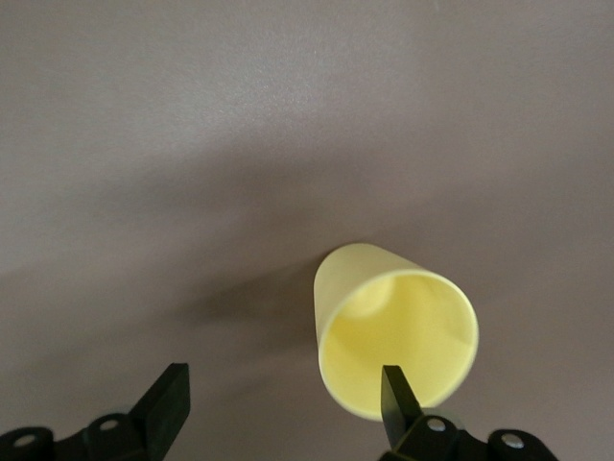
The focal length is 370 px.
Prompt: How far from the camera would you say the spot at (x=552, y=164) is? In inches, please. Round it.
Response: 10 in

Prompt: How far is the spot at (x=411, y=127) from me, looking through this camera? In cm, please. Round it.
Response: 22 cm

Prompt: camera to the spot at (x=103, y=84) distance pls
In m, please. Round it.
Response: 0.19 m

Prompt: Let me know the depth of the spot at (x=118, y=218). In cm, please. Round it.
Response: 21 cm

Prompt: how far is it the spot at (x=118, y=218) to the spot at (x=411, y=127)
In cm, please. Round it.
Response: 18 cm

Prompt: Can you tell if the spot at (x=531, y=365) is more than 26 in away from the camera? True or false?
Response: false

